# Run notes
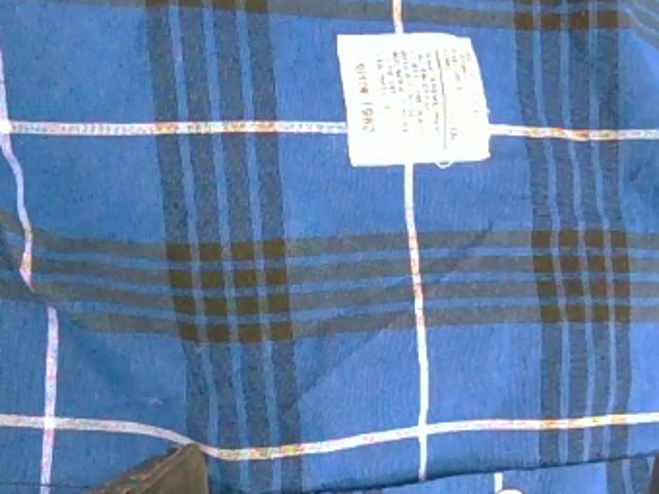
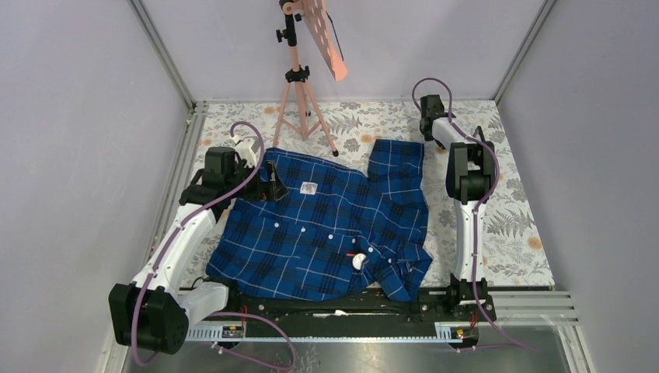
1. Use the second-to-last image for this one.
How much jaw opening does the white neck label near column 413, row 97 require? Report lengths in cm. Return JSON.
{"estimate_cm": 5.0}
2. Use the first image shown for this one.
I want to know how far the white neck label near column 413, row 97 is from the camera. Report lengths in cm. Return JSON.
{"estimate_cm": 28.6}
